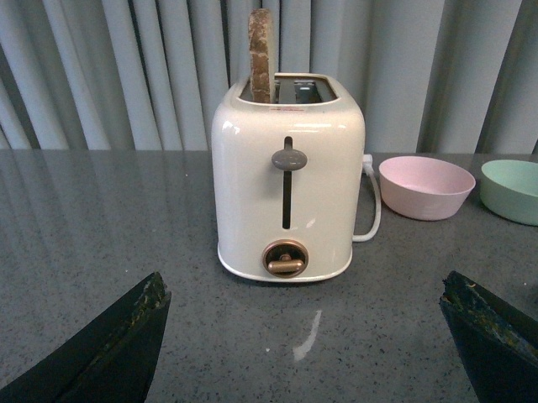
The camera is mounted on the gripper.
Still short of the toaster at <286, 185> after the jaws advance 22 centimetres straight ahead? No
